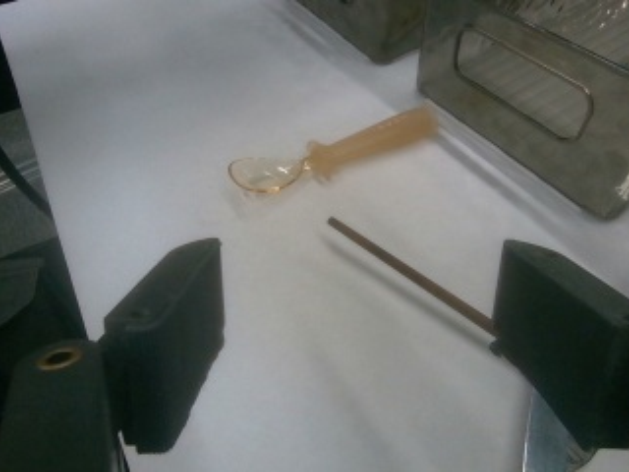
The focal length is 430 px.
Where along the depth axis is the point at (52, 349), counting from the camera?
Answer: 67 mm.
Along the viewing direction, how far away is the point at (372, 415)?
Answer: 174 mm.
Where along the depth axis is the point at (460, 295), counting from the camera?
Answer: 202 mm.
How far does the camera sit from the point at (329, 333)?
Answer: 197 mm.
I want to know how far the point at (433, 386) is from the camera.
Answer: 179 mm.
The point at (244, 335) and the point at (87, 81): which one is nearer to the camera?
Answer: The point at (244, 335).
